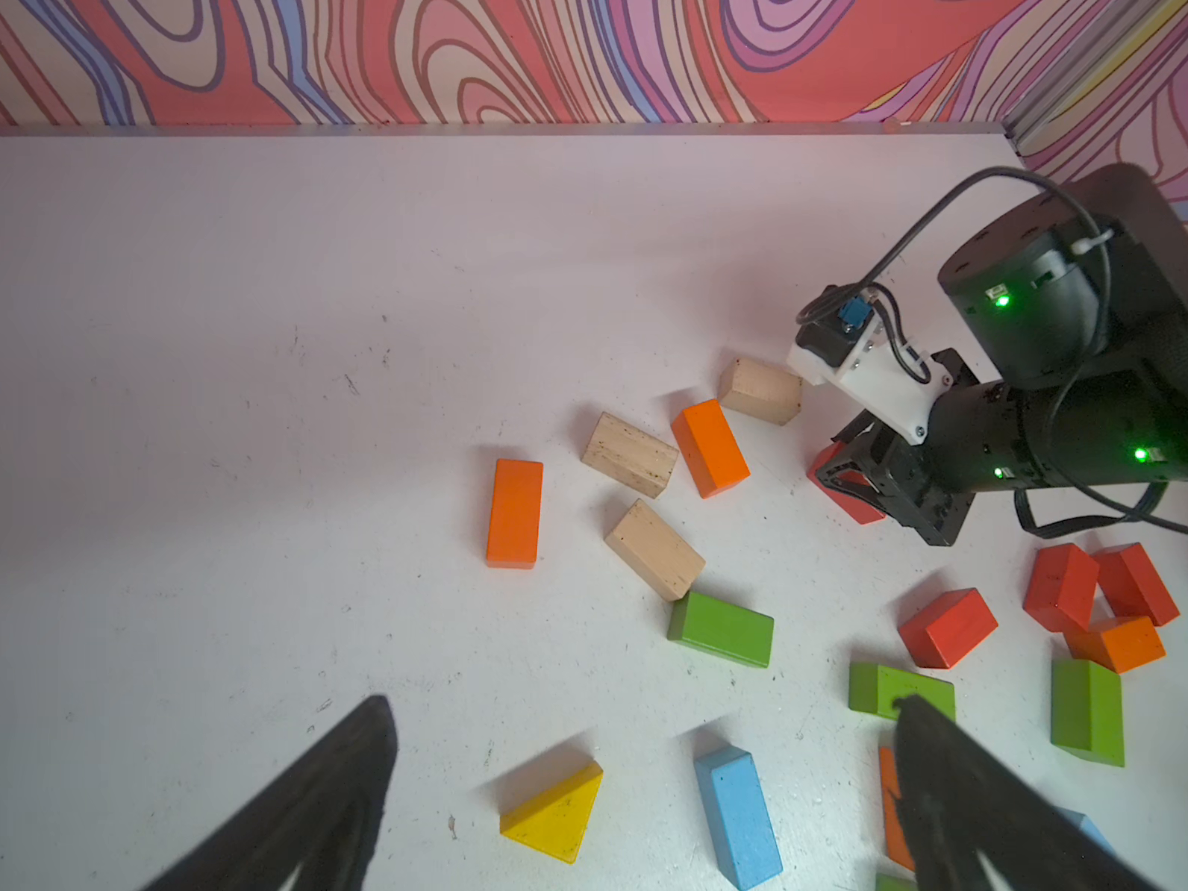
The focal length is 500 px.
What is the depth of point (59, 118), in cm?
35.5
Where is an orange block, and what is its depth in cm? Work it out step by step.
Pixel: (711, 452)
Opposite edges: (691, 407), (727, 488)
Size in the image = √((727 − 691)² + (488 − 407)²) = 89 px
Real size ≈ 6.1 cm
Distance = focal length × real size ÷ size in the image = 500 × 6.1 ÷ 89 = 34.3 cm
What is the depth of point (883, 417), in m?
0.295
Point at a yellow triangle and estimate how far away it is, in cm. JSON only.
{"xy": [547, 822], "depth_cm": 26.0}
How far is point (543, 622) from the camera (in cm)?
31.6
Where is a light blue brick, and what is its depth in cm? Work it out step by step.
Pixel: (746, 850)
Opposite edges: (708, 826), (767, 810)
Size in the image = √((767 − 708)² + (826 − 810)²) = 61 px
Real size ≈ 3.5 cm
Distance = focal length × real size ÷ size in the image = 500 × 3.5 ÷ 61 = 28.7 cm
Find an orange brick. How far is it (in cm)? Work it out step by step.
Pixel: (1119, 645)
Opposite edges: (1076, 658), (1157, 632)
Size in the image = √((1157 − 1076)² + (658 − 632)²) = 85 px
Real size ≈ 6.4 cm
Distance = focal length × real size ÷ size in the image = 500 × 6.4 ÷ 85 = 37.6 cm
